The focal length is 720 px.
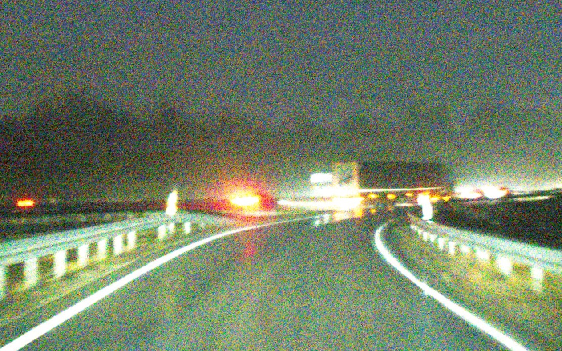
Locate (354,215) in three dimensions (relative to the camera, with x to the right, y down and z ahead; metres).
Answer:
(6.38, 3.34, 62.05)

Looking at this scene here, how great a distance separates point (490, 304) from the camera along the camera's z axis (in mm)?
9850

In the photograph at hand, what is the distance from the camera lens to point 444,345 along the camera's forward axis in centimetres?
726

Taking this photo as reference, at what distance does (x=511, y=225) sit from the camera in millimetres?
18553

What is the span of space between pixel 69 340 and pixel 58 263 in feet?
24.7

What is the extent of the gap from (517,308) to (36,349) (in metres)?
5.89

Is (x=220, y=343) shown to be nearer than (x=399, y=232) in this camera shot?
Yes

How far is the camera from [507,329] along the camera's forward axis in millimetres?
8001

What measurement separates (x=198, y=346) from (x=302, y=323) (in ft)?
5.86

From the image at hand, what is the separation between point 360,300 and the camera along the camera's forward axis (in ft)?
33.1

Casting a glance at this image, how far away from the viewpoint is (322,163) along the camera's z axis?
63.1m

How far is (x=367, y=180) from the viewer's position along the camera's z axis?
63417 mm

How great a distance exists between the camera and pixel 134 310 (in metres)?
9.05

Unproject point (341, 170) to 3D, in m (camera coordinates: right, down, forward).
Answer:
(5.23, -0.41, 62.16)

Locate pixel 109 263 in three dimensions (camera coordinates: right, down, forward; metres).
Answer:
(-3.34, 1.64, 14.02)

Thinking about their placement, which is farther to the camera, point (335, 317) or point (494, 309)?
point (494, 309)

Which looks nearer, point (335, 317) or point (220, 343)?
point (220, 343)

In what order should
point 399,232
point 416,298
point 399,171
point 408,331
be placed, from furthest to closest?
point 399,171
point 399,232
point 416,298
point 408,331

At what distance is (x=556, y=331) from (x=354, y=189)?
54.3m

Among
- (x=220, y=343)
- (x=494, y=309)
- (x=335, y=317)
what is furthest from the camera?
(x=494, y=309)

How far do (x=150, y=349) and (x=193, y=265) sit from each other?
7239mm

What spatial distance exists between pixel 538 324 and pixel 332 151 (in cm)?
5478

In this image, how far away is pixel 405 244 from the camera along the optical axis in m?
19.1
